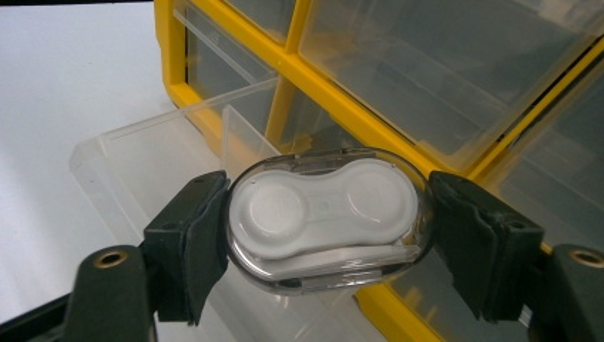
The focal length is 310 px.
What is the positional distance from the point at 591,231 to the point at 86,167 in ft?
0.64

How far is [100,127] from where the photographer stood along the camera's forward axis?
0.864ft

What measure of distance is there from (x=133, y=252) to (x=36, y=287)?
0.553ft

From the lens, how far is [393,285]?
0.656 feet

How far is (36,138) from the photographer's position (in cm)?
23.9

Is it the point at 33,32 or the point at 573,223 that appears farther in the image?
the point at 33,32

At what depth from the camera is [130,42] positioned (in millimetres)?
357

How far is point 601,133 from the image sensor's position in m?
0.10

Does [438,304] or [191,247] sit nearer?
[191,247]

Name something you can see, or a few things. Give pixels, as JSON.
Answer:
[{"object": "small clear case", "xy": [328, 217]}]

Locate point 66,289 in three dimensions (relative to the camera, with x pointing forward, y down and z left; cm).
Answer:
(17.7, 6.9, 13.6)

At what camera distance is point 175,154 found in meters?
0.27

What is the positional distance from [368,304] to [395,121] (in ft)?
0.41

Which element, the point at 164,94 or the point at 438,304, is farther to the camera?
the point at 164,94

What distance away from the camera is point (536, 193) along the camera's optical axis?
0.12 m

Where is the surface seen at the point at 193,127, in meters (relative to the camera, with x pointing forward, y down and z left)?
(0.291, -0.041, 0.102)

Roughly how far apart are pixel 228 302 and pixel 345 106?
13.9cm

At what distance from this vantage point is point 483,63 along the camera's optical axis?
11.8 cm
